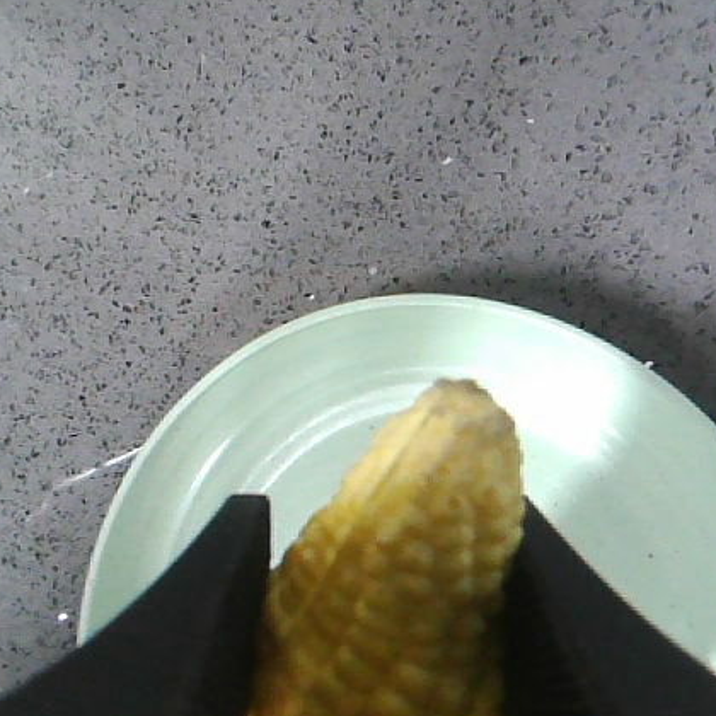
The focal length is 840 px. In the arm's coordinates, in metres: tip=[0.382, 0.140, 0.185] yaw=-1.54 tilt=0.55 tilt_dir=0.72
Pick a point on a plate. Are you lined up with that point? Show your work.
Plate: pixel (633, 474)
Going straight down, the gripper lands at: (382, 556)
Gap right in the picture ≈ 0.027 m
Gap up in the picture ≈ 0.004 m
Picture right, in the arm's axes = (cos(yaw), sin(yaw)) = (cos(-1.54), sin(-1.54)) = (0.031, -1.000)
Picture up, in the arm's axes = (-sin(yaw), cos(yaw)) = (1.000, 0.031)
Move = gap right × picture right + gap up × picture up = 0.027 × (0.031, -1.000) + 0.004 × (1.000, 0.031) = (0.005, -0.027) m
New position = tip + move = (0.382, 0.140) + (0.005, -0.027) = (0.387, 0.113) m
Distance to move = √(0.005² + (-0.027)²) = 0.027 m
Lined up (within 0.02 m)? 0.027 ≥ 0.02, so no
